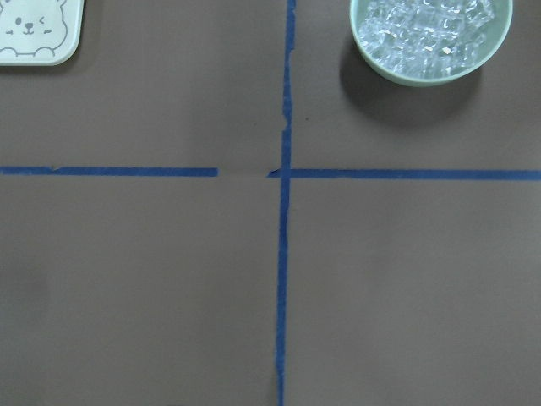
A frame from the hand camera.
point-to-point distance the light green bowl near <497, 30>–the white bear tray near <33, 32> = 0.493 m
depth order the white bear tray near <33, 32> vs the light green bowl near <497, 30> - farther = The white bear tray
